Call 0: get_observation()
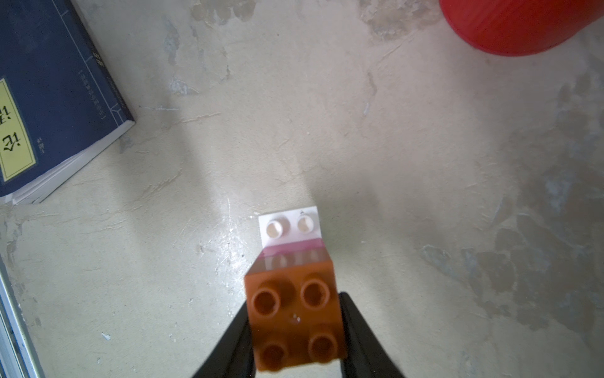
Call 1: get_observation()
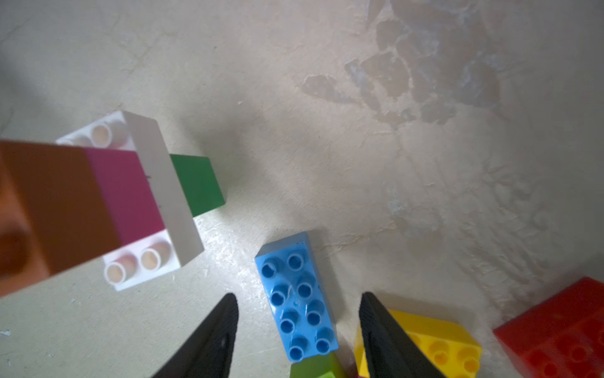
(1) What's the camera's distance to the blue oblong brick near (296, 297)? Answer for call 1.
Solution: about 5.0 in
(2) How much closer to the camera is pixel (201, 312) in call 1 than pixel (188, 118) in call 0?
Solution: 1.3 in
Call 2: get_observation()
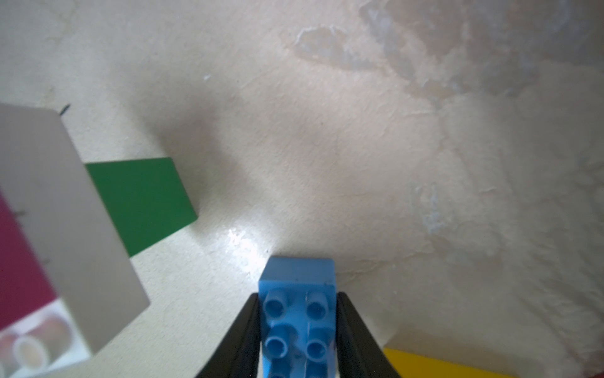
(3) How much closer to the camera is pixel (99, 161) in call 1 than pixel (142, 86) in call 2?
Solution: 1.3 in
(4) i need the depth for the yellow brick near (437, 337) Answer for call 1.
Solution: about 4.8 in
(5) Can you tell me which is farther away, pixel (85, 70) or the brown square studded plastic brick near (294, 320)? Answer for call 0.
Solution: pixel (85, 70)
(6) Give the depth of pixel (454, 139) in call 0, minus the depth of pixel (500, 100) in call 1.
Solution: 1.3 in
